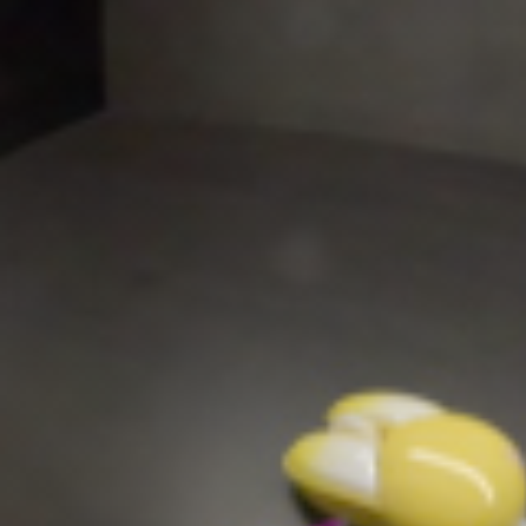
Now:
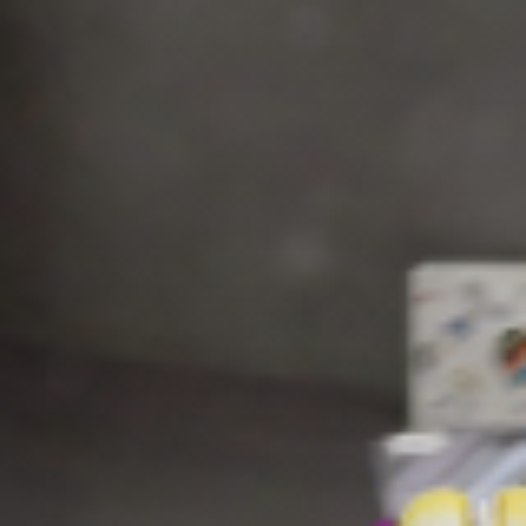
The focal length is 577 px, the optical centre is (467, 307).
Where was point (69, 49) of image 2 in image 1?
out of view
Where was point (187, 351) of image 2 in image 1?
[351, 123]
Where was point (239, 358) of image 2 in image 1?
[407, 132]
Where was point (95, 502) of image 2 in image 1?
[238, 225]
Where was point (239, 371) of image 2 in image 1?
[405, 146]
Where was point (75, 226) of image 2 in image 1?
out of view
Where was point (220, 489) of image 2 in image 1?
[382, 224]
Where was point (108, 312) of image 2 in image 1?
[271, 82]
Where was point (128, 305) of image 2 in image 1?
[294, 75]
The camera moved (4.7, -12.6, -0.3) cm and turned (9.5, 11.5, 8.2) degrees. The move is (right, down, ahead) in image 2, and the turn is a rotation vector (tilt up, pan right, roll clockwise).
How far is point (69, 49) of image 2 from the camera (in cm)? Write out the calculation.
Match in image 1: out of view, so can't triangulate
Estimated depth ≈ 47.8 cm
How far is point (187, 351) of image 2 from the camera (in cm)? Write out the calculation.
Match in image 1: (351, 123)
Lens distortion: too large to triangulate
Estimated depth ≈ 60.1 cm
